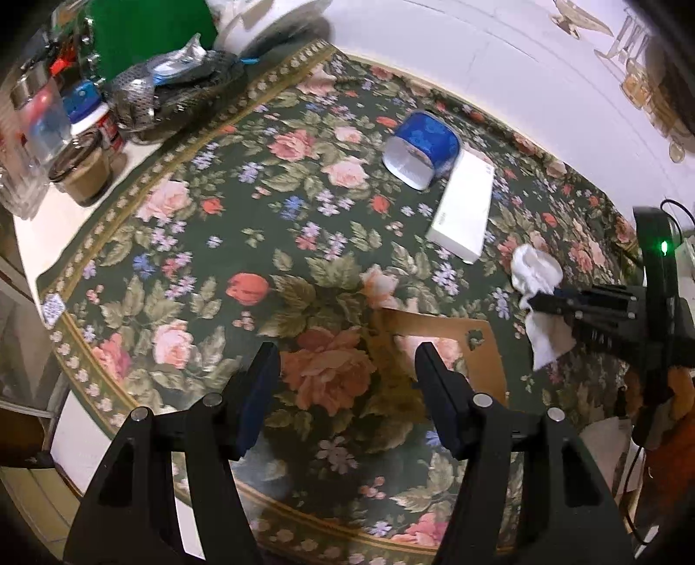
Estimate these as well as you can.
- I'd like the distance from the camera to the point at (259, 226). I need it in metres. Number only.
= 0.203
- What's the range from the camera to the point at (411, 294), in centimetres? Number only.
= 20.0
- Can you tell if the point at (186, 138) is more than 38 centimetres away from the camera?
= nope
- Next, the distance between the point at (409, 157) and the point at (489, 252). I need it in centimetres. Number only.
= 11.8
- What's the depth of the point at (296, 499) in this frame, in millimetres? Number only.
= 125
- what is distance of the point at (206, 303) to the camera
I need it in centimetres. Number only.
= 17.0
